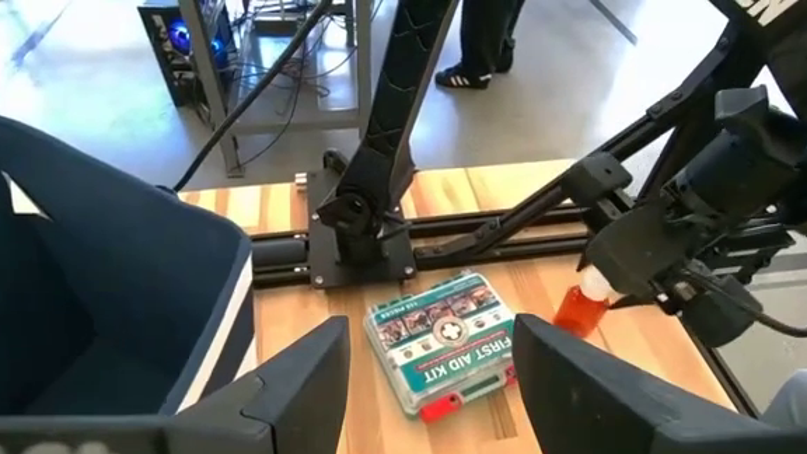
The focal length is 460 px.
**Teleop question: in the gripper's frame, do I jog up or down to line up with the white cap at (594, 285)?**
In the gripper frame, pointing straight at the white cap at (594, 285) requires the gripper to move down.

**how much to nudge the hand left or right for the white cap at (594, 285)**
I need to move sideways to line up with the white cap at (594, 285), and the move is 15.1 centimeters right.

